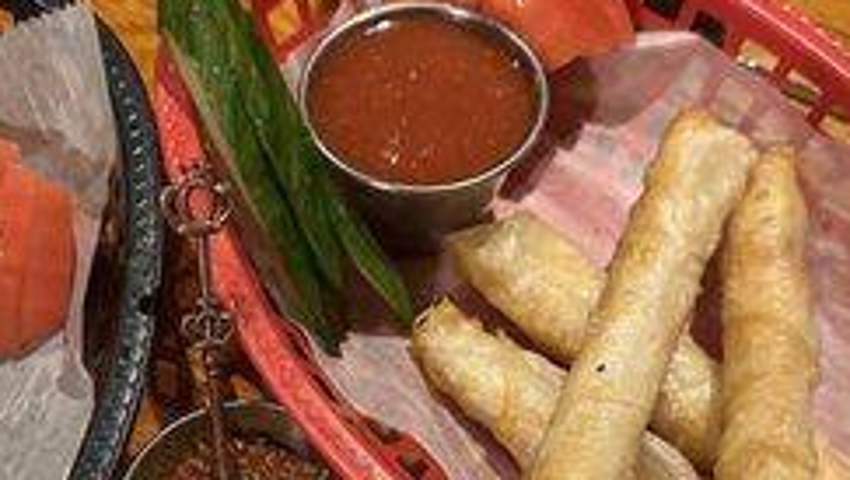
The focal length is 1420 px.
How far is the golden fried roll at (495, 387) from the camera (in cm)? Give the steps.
Edges: (424, 311), (547, 428)
True size ≈ 4.0 cm
Size in the image = √((547 − 424)² + (428 − 311)²) = 170 px
Distance = focal length × true size / size in the image = 1420 × 4.0 / 170 = 33.4 cm
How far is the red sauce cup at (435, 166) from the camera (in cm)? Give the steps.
Edges: (329, 25), (486, 216)
True size ≈ 6.3 cm
Size in the image = √((486 − 329)² + (216 − 25)²) = 247 px
Distance = focal length × true size / size in the image = 1420 × 6.3 / 247 = 36.2 cm
